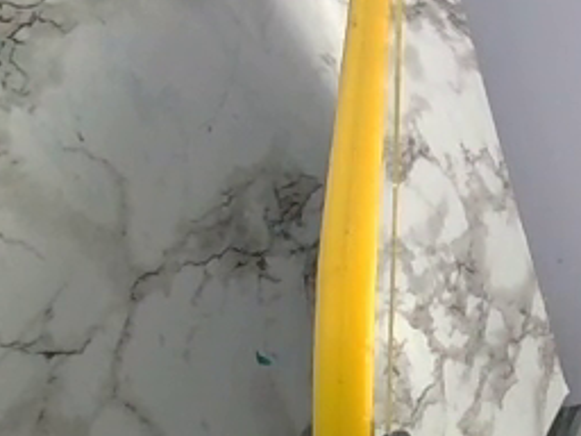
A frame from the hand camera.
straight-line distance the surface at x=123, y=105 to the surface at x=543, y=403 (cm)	40.7
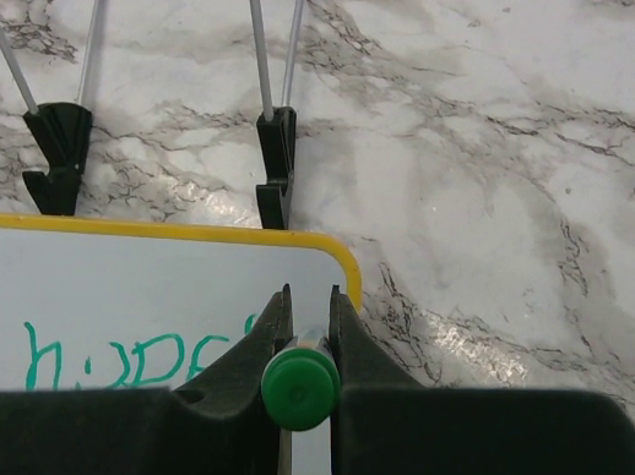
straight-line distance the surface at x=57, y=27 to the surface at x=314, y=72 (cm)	19.5
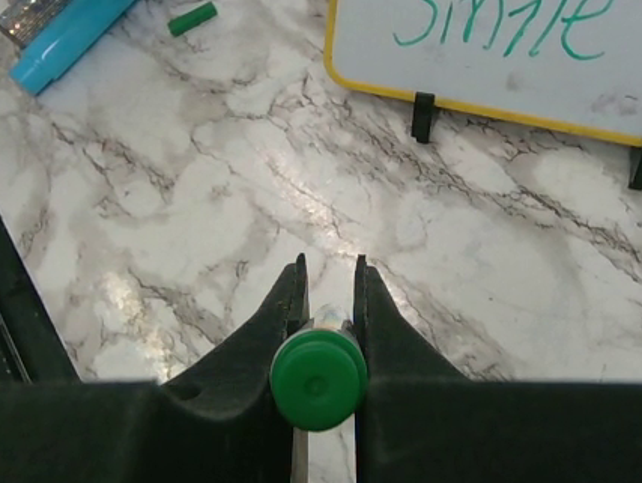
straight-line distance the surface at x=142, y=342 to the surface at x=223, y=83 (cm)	20.3
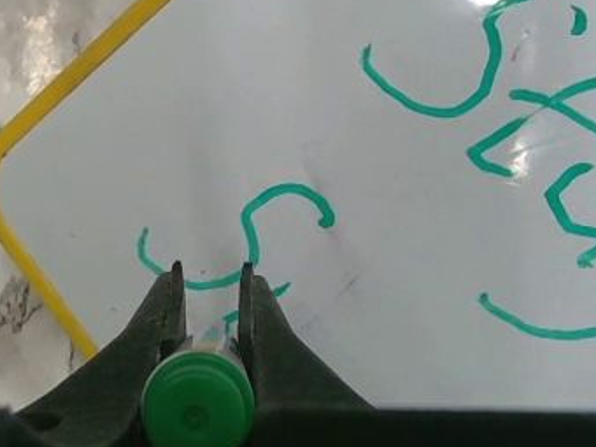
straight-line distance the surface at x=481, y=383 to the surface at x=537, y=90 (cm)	7.7
